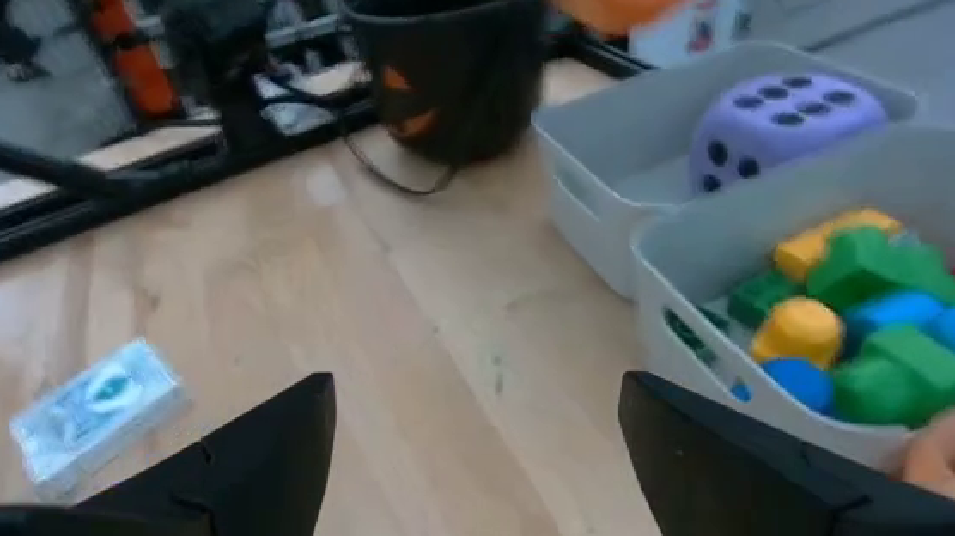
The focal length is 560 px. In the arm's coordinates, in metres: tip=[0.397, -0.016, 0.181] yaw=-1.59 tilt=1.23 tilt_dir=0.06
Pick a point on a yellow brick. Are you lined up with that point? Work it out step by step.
Yellow brick: at (801, 251)
Going straight down, the gripper lands: below the image
Offset right in the image ≈ 0.174 m
Offset up in the image ≈ 0.180 m
Image right, in the arm's axes = (cos(yaw), sin(yaw)) = (cos(-1.59), sin(-1.59)) = (-0.019, -1.000)
Image up, in the arm's axes = (-sin(yaw), cos(yaw)) = (1.000, -0.019)
Move = offset right * image right + offset up * image up = 0.174 * (-0.019, -1.000) + 0.180 * (1.000, -0.019) = (0.177, -0.177) m
Goal = tip + move = (0.397, -0.016) + (0.177, -0.177) = (0.574, -0.193) m
Distance to move = sqrt(0.177^2 + (-0.177)^2) = 0.250 m
Lined up (within 0.02 m)? 0.250 >= 0.02, so no
